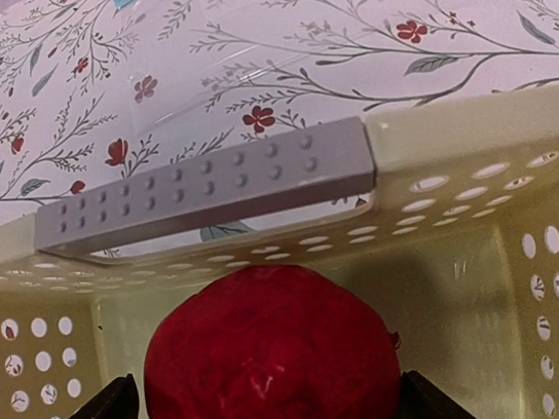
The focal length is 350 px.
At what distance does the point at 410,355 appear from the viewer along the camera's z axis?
0.121 meters

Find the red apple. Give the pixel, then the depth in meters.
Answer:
[270,368], 0.071 meters

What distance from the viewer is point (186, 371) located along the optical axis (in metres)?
0.076

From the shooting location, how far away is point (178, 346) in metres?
0.080

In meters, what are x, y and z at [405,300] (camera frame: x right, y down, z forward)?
(0.049, 0.035, 0.126)

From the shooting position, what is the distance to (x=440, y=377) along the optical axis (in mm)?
117

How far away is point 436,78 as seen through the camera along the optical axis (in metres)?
0.145

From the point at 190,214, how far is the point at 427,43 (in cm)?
15.0

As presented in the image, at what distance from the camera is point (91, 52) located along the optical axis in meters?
0.201

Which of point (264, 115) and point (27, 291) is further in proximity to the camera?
point (264, 115)

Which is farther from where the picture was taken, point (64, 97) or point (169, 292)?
point (64, 97)

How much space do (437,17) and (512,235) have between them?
0.116 meters

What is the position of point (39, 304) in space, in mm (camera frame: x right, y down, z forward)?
(-100, 40, 120)

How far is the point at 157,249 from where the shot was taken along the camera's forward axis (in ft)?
0.507

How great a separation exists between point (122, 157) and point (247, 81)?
0.077m

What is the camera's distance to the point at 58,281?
106mm

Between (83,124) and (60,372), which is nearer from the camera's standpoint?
(60,372)
